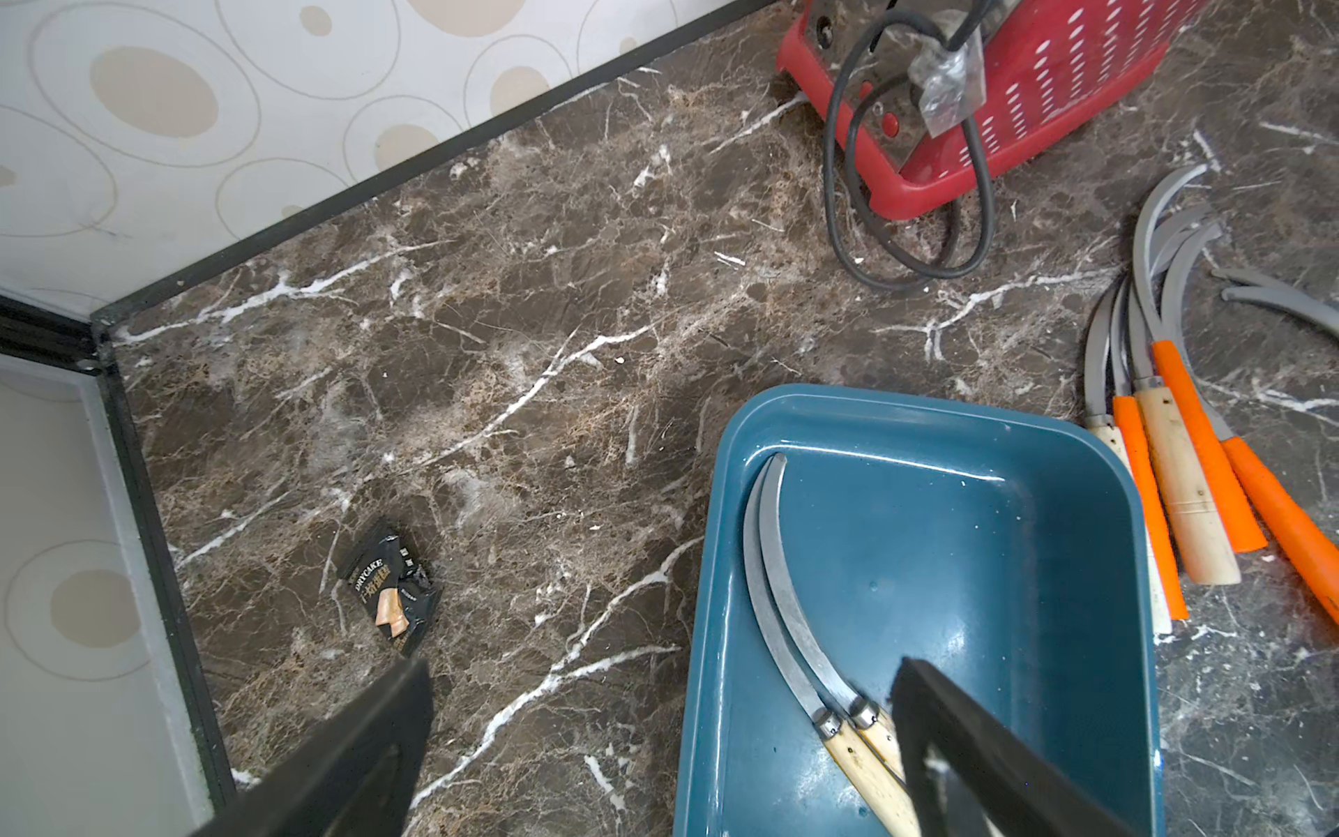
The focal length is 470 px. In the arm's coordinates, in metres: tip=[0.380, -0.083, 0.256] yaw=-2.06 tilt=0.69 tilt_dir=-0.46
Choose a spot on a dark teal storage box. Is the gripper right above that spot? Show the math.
Dark teal storage box: at (943, 542)
Where the gripper would land: (674, 574)
Error right in the picture ≈ 0.191 m
Error up in the picture ≈ 0.019 m
Picture right, in the arm's axes = (cos(yaw), sin(yaw)) = (cos(-2.06), sin(-2.06)) = (-0.470, -0.883)
Picture up, in the arm's axes = (-sin(yaw), cos(yaw)) = (0.883, -0.470)
Move = error right · picture right + error up · picture up = 0.191 · (-0.470, -0.883) + 0.019 · (0.883, -0.470) = (-0.073, -0.178) m
Goal = tip + move = (0.380, -0.083) + (-0.073, -0.178) = (0.307, -0.261) m
Distance to move = √((-0.073)² + (-0.178)²) = 0.192 m
Lined up (within 0.02 m)? 0.192 ≥ 0.02, so no
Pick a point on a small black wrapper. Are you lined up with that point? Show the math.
Small black wrapper: at (392, 594)
Where the gripper would land: (674, 574)
Error right in the picture ≈ -0.191 m
Error up in the picture ≈ -0.010 m
Picture right, in the arm's axes = (cos(yaw), sin(yaw)) = (cos(-2.06), sin(-2.06)) = (-0.470, -0.883)
Picture up, in the arm's axes = (-sin(yaw), cos(yaw)) = (0.883, -0.470)
Move = error right · picture right + error up · picture up = -0.191 · (-0.470, -0.883) + (-0.010) · (0.883, -0.470) = (0.081, 0.173) m
Goal = tip + move = (0.380, -0.083) + (0.081, 0.173) = (0.461, 0.090) m
Distance to move = √(0.081² + 0.173²) = 0.191 m
Lined up (within 0.02 m)? 0.191 ≥ 0.02, so no
